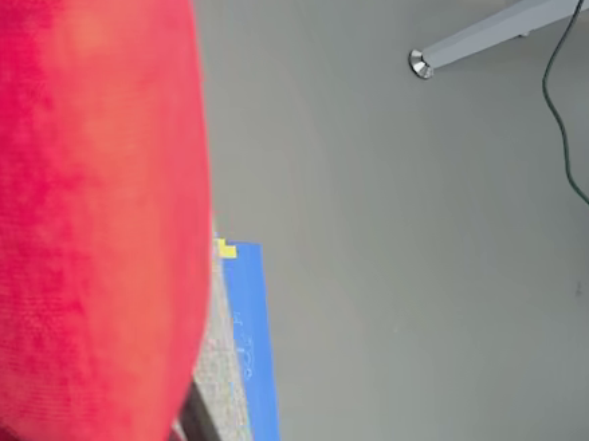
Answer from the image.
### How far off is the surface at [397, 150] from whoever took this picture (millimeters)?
The camera is 948 millimeters from the surface at [397, 150].

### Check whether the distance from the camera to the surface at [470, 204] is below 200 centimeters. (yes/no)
yes

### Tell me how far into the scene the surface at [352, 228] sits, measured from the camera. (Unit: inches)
34.2 inches, roughly.

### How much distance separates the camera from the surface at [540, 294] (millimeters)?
Looks like 1045 millimeters.

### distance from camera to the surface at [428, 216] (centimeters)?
The camera is 95.9 centimeters from the surface at [428, 216].

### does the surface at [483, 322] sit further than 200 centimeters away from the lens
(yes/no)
no

